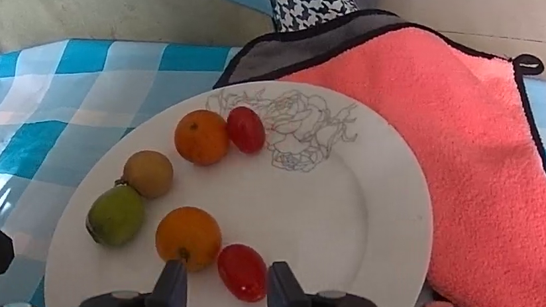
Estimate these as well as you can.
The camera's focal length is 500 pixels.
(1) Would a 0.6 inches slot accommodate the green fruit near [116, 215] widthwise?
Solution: no
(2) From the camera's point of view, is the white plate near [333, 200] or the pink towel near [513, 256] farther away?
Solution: I think the white plate.
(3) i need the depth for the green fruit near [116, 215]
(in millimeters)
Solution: 256 millimeters from the camera.
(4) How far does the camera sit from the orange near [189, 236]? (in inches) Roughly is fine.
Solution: I'd say 9 inches.
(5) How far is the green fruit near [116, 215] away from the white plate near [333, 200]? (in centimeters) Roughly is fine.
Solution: Best guess: 11 centimeters.
